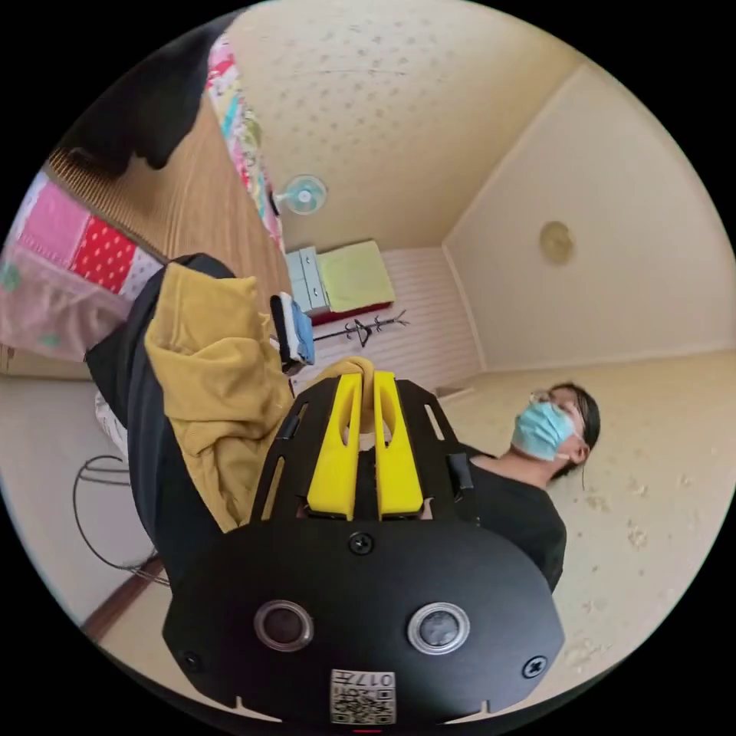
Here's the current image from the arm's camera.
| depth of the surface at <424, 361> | 290.0cm |
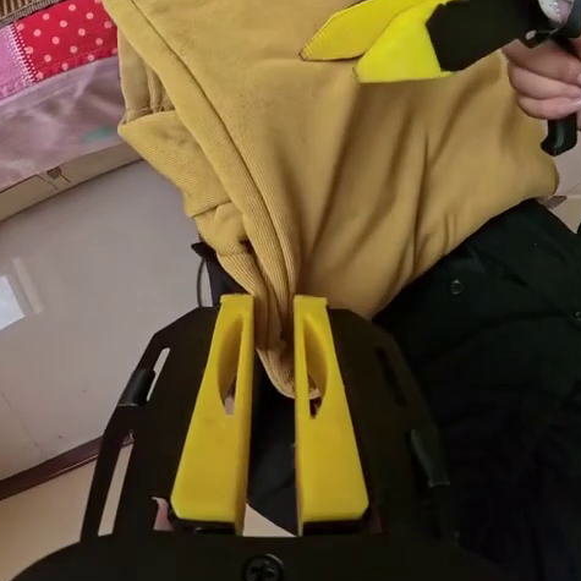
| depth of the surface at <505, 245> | 24.8cm |
